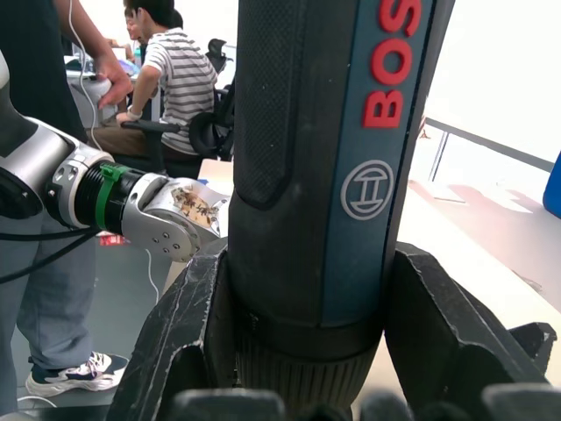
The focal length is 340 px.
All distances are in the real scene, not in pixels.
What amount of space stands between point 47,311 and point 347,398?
2.953 ft

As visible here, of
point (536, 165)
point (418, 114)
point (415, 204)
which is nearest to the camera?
point (418, 114)

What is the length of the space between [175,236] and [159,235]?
0.015 meters

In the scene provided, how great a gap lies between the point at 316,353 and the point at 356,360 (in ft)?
0.036

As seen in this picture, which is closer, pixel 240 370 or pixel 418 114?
pixel 418 114

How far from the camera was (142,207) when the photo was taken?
0.854ft

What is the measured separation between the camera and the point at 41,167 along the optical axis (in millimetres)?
259

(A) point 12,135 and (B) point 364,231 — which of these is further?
(A) point 12,135

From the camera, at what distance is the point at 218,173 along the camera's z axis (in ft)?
1.979

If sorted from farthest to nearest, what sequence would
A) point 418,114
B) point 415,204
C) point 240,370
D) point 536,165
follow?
point 536,165
point 415,204
point 240,370
point 418,114

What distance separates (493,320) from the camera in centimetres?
6.1

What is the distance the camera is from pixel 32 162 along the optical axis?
0.254 m

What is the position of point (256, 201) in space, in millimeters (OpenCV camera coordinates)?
(-5, -2, 65)

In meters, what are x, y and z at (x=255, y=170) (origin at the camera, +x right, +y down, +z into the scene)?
(-0.006, -0.008, 0.063)

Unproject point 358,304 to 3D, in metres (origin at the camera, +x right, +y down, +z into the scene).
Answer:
(0.015, 0.019, 0.071)

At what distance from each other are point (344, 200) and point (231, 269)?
0.031m

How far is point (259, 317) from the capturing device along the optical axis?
7.4 cm

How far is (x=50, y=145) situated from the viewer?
0.879 ft

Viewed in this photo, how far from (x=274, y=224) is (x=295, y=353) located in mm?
30

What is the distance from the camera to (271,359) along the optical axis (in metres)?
0.077

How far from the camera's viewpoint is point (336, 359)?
75 mm

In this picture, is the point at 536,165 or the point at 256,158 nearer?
the point at 256,158

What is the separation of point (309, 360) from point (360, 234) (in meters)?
0.031
